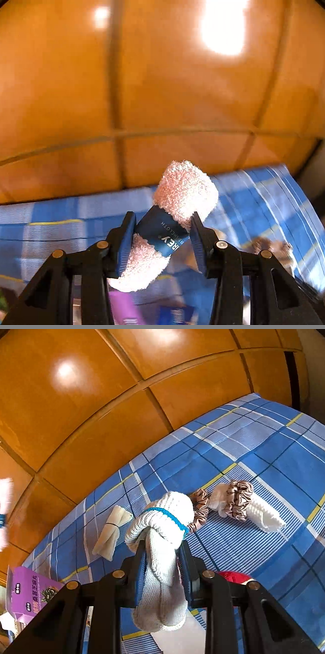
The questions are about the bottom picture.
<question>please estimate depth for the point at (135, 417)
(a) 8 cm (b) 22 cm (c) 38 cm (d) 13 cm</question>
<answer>(c)</answer>
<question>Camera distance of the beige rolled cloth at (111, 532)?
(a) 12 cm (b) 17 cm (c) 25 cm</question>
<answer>(c)</answer>
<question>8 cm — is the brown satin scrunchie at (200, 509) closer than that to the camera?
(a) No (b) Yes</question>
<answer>(a)</answer>
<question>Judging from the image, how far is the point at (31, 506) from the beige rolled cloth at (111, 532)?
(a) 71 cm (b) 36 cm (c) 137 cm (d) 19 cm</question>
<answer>(b)</answer>
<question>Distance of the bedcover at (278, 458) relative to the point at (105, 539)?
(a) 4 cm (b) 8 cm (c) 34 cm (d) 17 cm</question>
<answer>(c)</answer>
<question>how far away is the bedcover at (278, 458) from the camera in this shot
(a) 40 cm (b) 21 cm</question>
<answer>(b)</answer>
